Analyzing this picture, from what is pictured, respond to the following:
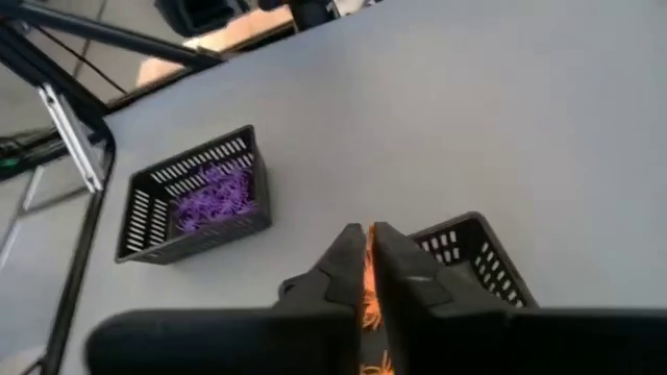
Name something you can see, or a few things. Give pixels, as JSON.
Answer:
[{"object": "orange trinket", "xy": [367, 302]}]

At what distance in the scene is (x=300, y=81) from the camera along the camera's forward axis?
432 mm

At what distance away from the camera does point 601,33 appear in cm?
32.8

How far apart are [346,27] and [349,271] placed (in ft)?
1.47

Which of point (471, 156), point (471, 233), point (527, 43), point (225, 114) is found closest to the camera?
point (471, 233)

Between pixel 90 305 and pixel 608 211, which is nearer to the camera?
pixel 608 211

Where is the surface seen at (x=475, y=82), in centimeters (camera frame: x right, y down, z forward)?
(14.6, -10.4, 34.5)

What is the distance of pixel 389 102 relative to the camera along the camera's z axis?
36.9cm

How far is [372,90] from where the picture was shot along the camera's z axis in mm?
385

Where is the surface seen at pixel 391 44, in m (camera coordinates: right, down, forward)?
(0.071, -0.172, 0.412)

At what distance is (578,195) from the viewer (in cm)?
26.1

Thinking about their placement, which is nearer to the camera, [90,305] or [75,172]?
[90,305]

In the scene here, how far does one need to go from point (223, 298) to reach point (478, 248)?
0.23 metres

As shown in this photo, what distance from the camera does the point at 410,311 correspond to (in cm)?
7.0

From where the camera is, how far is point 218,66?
50.1 cm

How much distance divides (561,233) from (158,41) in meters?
0.51

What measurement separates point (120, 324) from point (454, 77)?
0.38 metres

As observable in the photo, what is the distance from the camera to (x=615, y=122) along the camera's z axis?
0.920 feet
